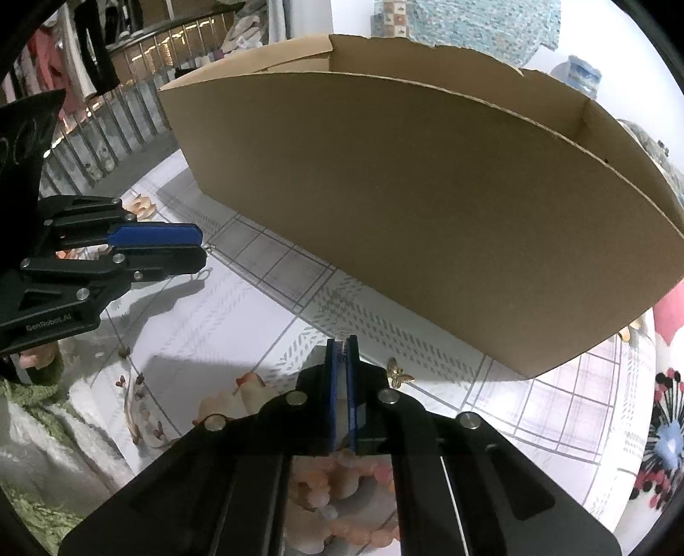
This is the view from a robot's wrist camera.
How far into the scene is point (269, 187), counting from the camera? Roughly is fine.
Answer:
About 13 centimeters
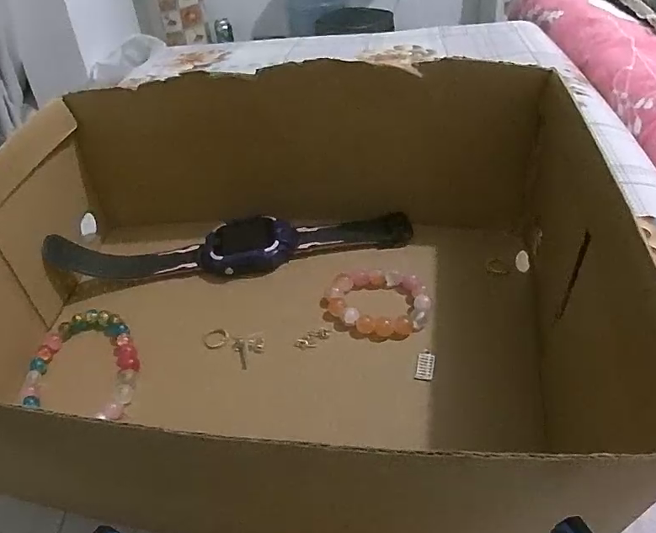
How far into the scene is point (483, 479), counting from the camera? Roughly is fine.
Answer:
About 11 centimeters
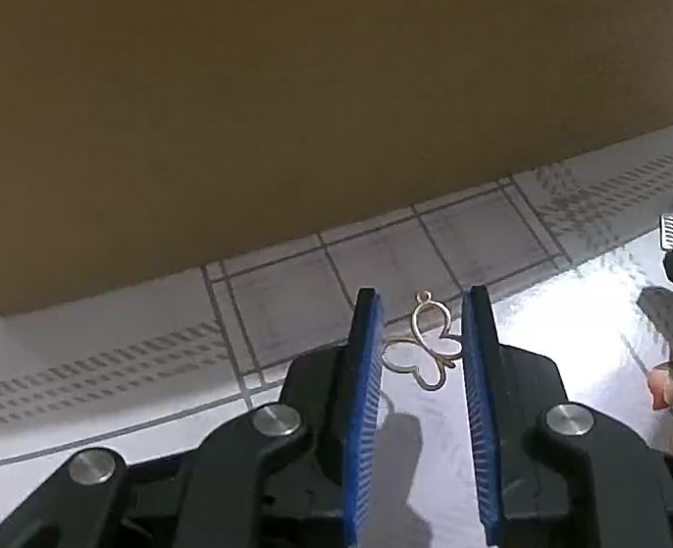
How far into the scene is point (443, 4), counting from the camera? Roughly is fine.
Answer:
About 11 centimeters
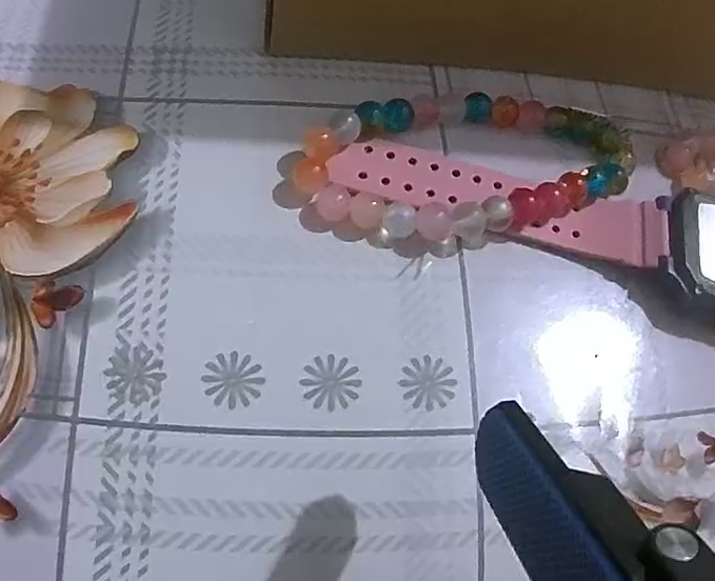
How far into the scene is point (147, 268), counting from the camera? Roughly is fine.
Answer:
About 16 centimeters
